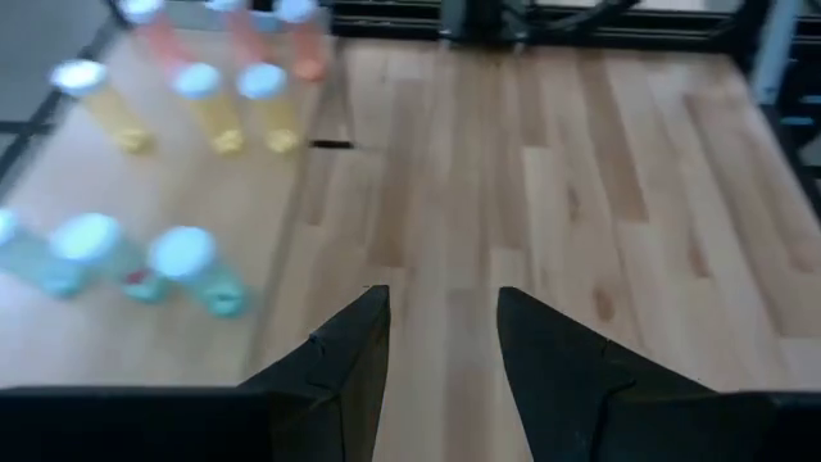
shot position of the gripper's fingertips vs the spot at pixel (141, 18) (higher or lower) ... Lower.
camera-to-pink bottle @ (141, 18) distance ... 0.300 m.
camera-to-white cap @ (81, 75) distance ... 0.260 m.
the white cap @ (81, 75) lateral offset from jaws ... Left: 0.221 m.
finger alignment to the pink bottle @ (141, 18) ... Left: 0.209 m and up: 0.101 m.
